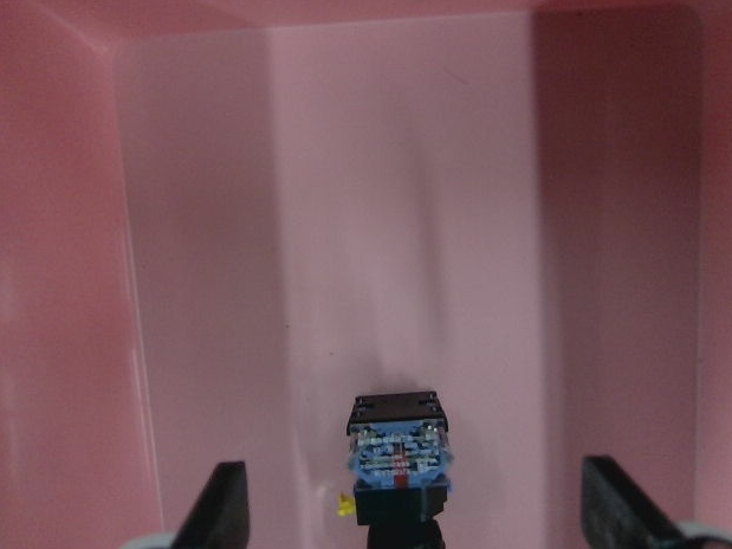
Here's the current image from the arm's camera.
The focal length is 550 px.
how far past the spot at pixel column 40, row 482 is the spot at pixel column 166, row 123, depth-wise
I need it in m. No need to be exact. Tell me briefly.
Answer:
It's 0.05 meters farther away.
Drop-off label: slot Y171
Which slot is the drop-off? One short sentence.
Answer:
The drop-off is slot Y171.
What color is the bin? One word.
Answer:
Pink
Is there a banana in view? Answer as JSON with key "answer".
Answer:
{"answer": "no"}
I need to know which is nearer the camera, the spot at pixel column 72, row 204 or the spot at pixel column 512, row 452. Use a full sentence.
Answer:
The closer one is the spot at pixel column 72, row 204.
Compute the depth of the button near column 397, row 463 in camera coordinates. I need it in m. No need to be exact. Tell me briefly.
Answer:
That's 0.19 meters.
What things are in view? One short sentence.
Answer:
A pink bin, a small black and blue part with a bit of yellow, and two dark gripper fingers are in view.
